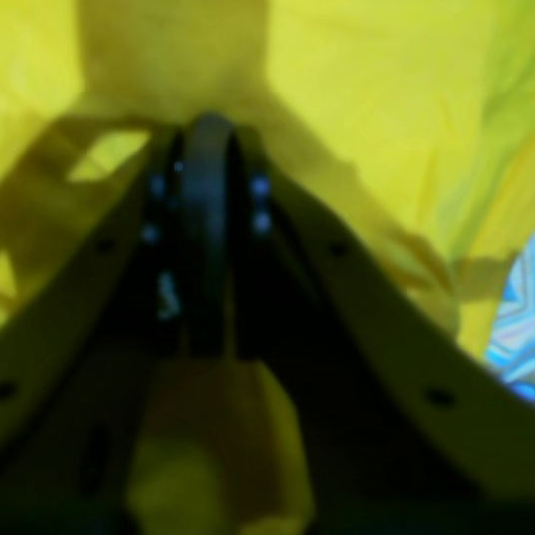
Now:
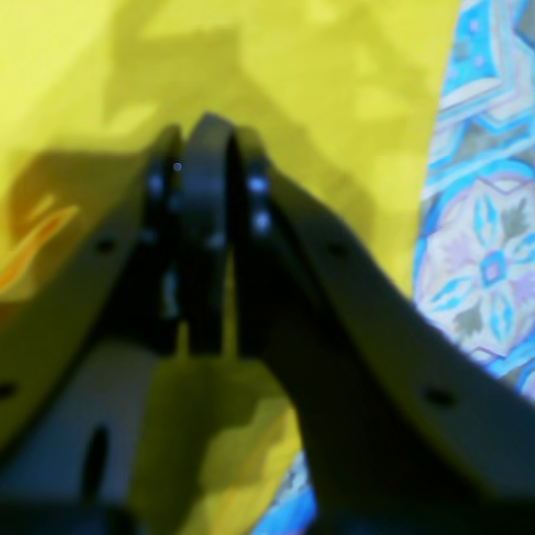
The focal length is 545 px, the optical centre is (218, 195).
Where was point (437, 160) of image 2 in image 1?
out of view
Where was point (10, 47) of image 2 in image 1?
out of view
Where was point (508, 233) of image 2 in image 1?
out of view
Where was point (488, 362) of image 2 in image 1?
out of view
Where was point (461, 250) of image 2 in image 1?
out of view
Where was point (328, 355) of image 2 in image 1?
on the gripper
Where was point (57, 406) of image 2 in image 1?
on the gripper
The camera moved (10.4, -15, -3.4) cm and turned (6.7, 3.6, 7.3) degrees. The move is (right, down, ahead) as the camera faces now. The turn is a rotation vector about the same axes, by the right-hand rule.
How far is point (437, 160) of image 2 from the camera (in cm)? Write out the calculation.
Match in image 1: out of view, so can't triangulate
Depth by eye ≈ 21.0 cm
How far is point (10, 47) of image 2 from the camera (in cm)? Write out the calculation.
Match in image 1: out of view, so can't triangulate
Depth by eye ≈ 14.5 cm
